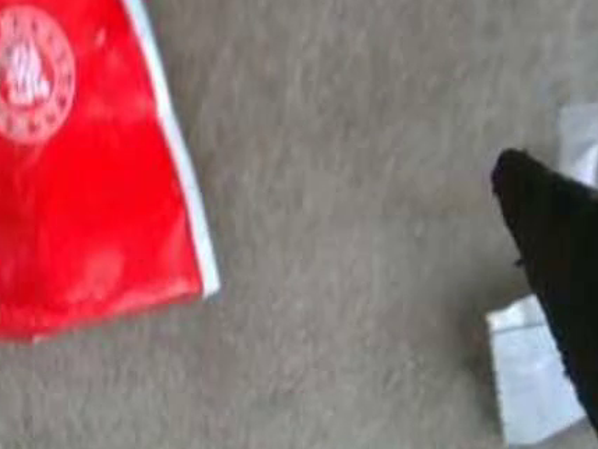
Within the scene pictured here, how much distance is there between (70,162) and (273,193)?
83 millimetres

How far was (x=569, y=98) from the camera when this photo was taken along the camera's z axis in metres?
0.289

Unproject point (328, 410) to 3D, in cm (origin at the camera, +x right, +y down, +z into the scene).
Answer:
(1.0, 5.3, 26.9)

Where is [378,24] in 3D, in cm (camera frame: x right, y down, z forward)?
(3.1, -6.2, 28.5)

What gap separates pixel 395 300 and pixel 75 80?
0.451 ft

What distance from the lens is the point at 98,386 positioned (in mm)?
261

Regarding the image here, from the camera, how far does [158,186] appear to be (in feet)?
0.782

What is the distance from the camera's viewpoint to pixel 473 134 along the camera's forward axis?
0.284 m

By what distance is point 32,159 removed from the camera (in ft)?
0.733

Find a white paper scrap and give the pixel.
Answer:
[538,347]

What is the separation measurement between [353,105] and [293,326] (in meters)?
0.071

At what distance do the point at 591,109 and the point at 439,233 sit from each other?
7.0cm

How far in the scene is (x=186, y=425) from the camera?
263 millimetres

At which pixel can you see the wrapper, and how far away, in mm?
[45,113], 228 mm

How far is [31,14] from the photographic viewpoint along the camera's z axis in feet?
0.758

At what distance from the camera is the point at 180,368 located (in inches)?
10.42
